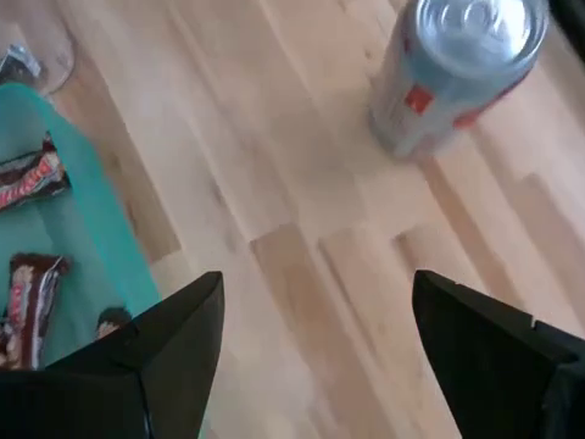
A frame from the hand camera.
1. Working right-to-left across the frame, which of the maroon-brown candy bar @ (26, 178) and the silver can @ (462, 53) gets handled last, the maroon-brown candy bar @ (26, 178) or the silver can @ (462, 53)?
the maroon-brown candy bar
2. With the photo rotated by two full turns, is the maroon-brown candy bar @ (26, 178) to the right or left of the silver can @ (462, 53)?
left
3. Sorting objects by depth in ascending order, with depth measured from the camera, which comes first, the maroon-brown candy bar @ (26, 178) or the silver can @ (462, 53)?
the silver can
4. When handing tools across in bottom-to-top image order, which of the maroon-brown candy bar @ (26, 178) or the silver can @ (462, 53) passes over last?
the silver can
